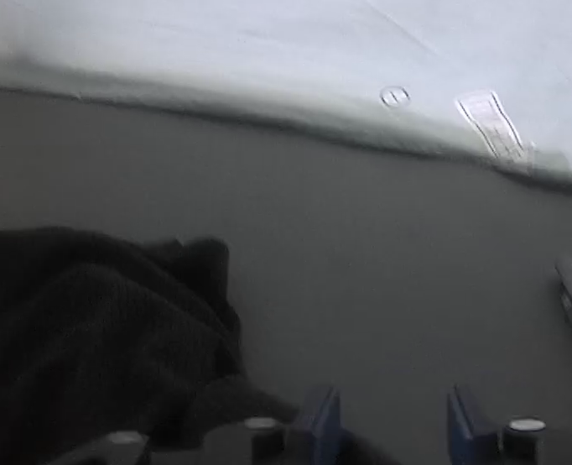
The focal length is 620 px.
The range from the camera to the point at (355,184) is 596 millimetres.
The camera is separated from the point at (236,279) by 465 millimetres.
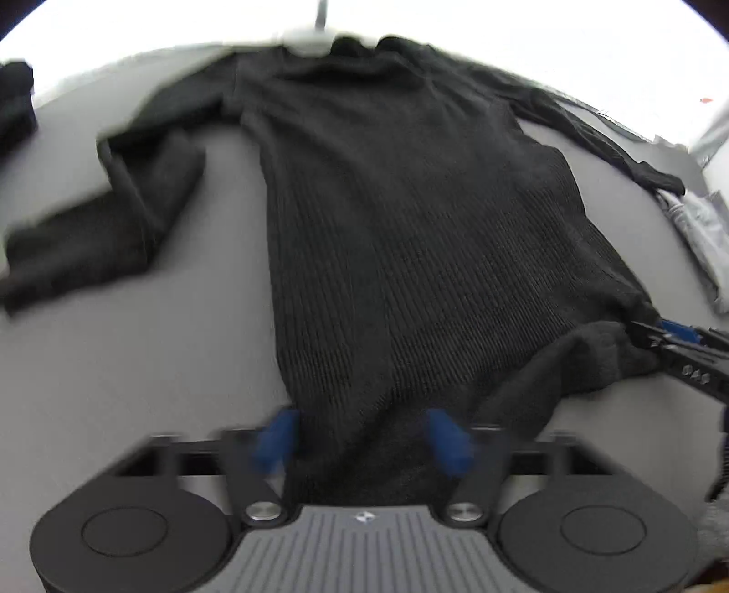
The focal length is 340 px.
The range from the camera to the point at (546,375) is 187 millimetres.
The camera is separated from the point at (478,205) by 242 millimetres.
